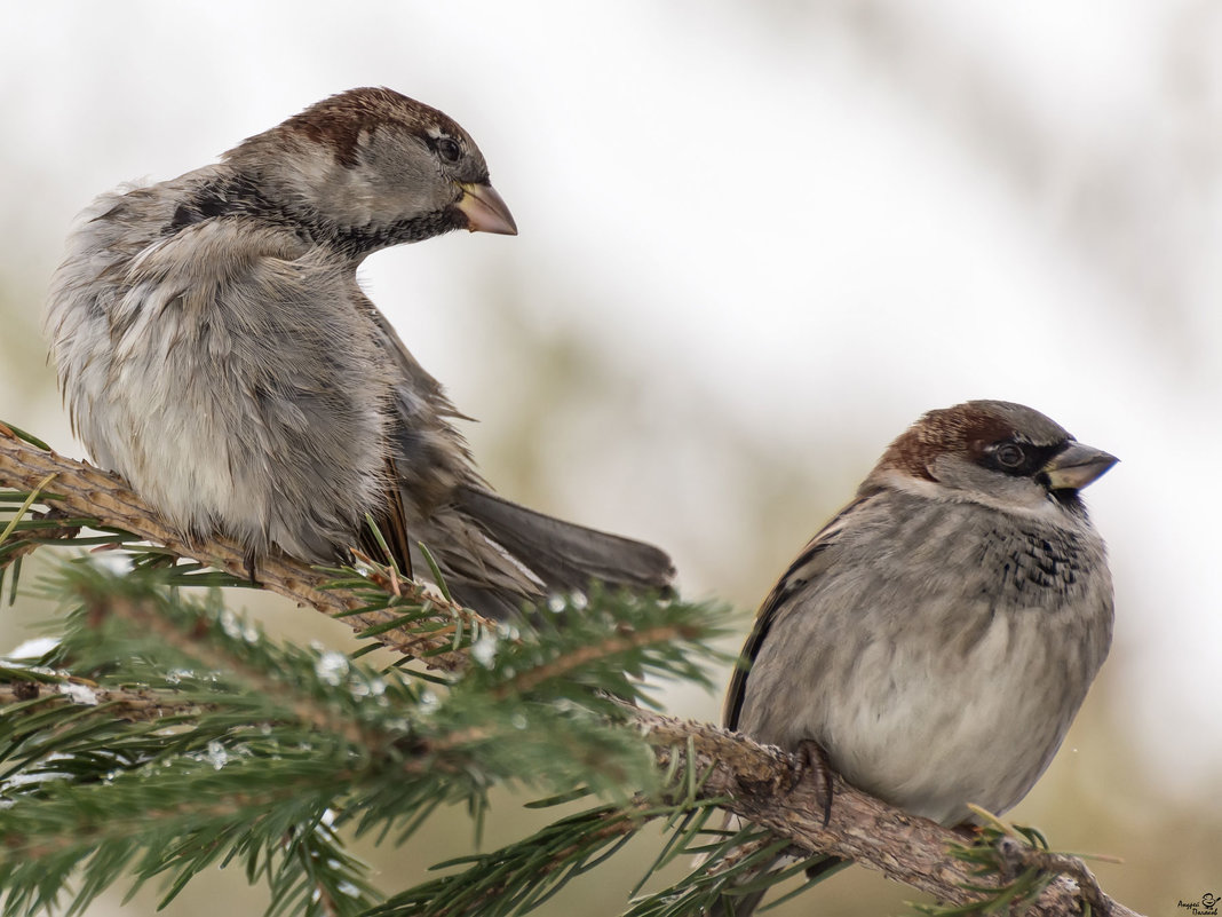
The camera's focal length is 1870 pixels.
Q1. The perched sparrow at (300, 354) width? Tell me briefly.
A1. Around 7.2 centimetres, I'd say.

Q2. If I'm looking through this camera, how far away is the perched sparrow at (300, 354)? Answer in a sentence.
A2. The perched sparrow at (300, 354) sits about 28.4 centimetres away.

